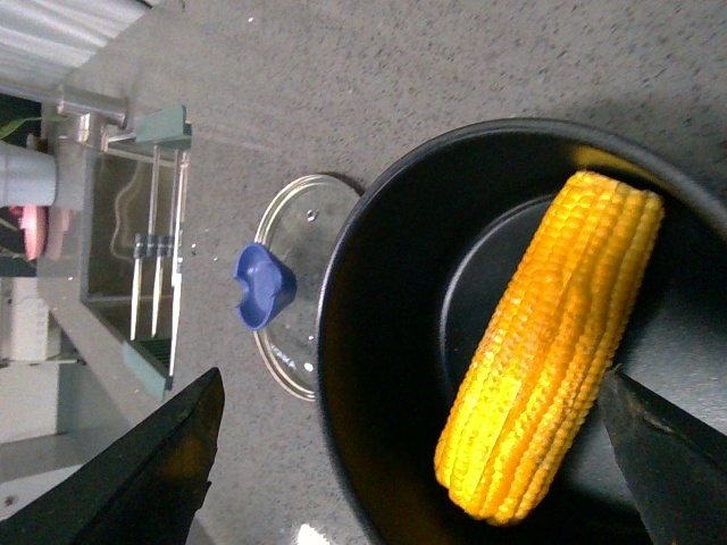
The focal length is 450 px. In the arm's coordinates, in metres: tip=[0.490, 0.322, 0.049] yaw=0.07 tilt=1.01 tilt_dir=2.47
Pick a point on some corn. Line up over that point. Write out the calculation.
Corn: at (545, 342)
Going straight down, the gripper lands at: (594, 356)
Offset right in the picture ≈ -0.015 m
Offset up in the picture ≈ 0.005 m
Picture right, in the arm's axes = (cos(yaw), sin(yaw)) = (cos(0.07), sin(0.07)) = (0.998, 0.070)
Picture up, in the arm's axes = (-sin(yaw), cos(yaw)) = (-0.070, 0.998)
Move = offset right * picture right + offset up * picture up = -0.015 * (0.998, 0.070) + 0.005 * (-0.070, 0.998) = (-0.015, 0.004) m
Target = tip + move = (0.490, 0.322) + (-0.015, 0.004) = (0.475, 0.326) m
Distance to move = sqrt((-0.015)^2 + 0.004^2) = 0.016 m
Lined up before the move (within 0.02 m)? 0.016 < 0.02, so yes
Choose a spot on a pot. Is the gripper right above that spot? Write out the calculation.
Pot: at (364, 342)
Going straight down, the gripper lands at: (594, 356)
Offset right in the picture ≈ -0.104 m
Offset up in the picture ≈ 0.001 m
Picture right, in the arm's axes = (cos(yaw), sin(yaw)) = (cos(0.07), sin(0.07)) = (0.998, 0.070)
Picture up, in the arm's axes = (-sin(yaw), cos(yaw)) = (-0.070, 0.998)
Move = offset right * picture right + offset up * picture up = -0.104 * (0.998, 0.070) + 0.001 * (-0.070, 0.998) = (-0.104, -0.006) m
Target = tip + move = (0.490, 0.322) + (-0.104, -0.006) = (0.386, 0.316) m
Distance to move = sqrt((-0.104)^2 + (-0.006)^2) = 0.104 m
Lined up (within 0.02 m)? 0.104 >= 0.02, so no
